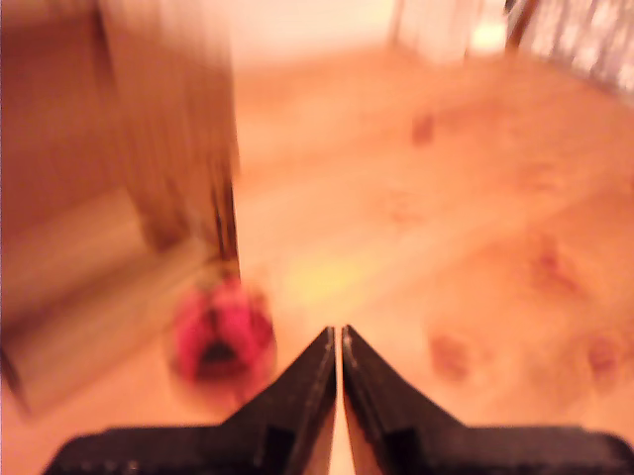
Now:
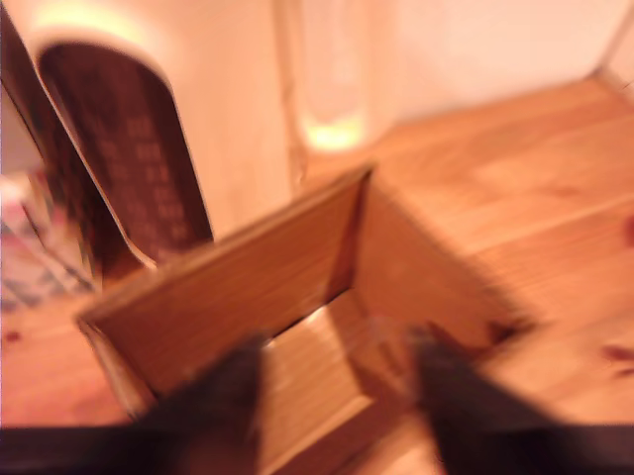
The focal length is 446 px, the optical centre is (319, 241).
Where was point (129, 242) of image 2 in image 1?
out of view
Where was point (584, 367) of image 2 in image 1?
[369, 177]
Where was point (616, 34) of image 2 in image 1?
out of view
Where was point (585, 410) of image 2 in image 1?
[367, 205]
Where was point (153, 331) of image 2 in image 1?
out of view
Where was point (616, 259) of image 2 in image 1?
[403, 108]
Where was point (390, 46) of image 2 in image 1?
out of view
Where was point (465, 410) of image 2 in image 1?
on the gripper
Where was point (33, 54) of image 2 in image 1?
out of view
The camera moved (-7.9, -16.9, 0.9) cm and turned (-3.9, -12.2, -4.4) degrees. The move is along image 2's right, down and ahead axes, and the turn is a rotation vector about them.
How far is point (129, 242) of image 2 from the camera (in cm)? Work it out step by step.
Same point in image 1: out of view, so can't triangulate
Depth by eye ~ 32.5 cm
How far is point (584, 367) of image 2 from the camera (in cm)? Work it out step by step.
Same point in image 1: (369, 177)
Lens distortion: small
Without the rotation = (369, 177) rotated by (3.9, 12.2, 4.4) degrees = (477, 150)
Parallax in y = 150 - 367 = -217 px
Pixels from centre = 150 - 241 = -91 px
Depth = (focal length * move down - pixels from centre * move ahead) / parallax = (446 * (-16.9) - (-91) * 0.9) / (-217) = (-7537.4 - (-81.9)) / (-217) = -7455.5 / (-217) = 34.4 cm
